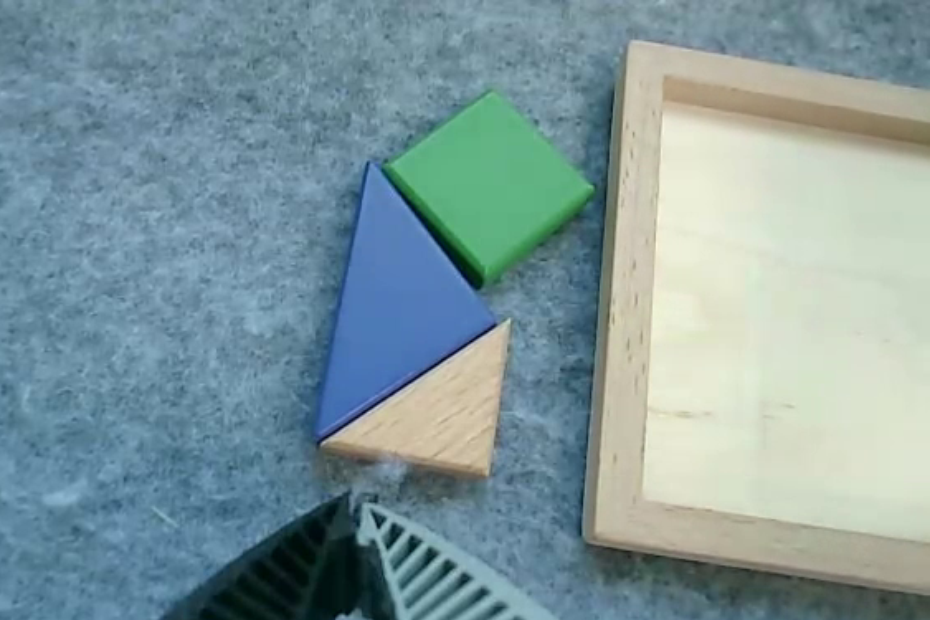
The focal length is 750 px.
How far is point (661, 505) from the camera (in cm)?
14.9
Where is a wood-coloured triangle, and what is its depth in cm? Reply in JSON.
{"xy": [436, 424], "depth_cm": 14.5}
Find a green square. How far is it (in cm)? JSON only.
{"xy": [489, 182], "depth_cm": 16.0}
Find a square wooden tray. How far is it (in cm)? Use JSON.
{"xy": [616, 313], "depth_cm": 16.0}
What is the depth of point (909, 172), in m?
0.18
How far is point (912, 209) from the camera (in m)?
0.18
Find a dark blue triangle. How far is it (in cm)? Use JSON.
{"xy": [397, 306], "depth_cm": 15.2}
